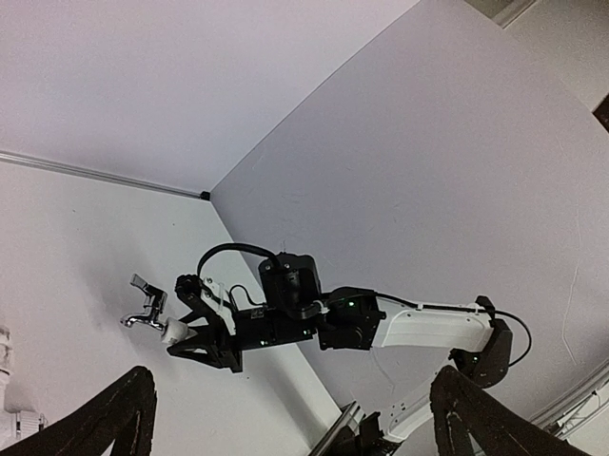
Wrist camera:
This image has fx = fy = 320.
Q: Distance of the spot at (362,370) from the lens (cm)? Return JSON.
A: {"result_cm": 74.7}
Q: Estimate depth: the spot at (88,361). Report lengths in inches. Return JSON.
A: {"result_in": 14.1}
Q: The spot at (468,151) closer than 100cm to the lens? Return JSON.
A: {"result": true}
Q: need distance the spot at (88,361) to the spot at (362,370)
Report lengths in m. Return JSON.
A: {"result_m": 0.623}
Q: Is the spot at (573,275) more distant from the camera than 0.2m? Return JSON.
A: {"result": true}
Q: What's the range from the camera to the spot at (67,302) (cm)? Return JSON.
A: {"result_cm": 38.8}
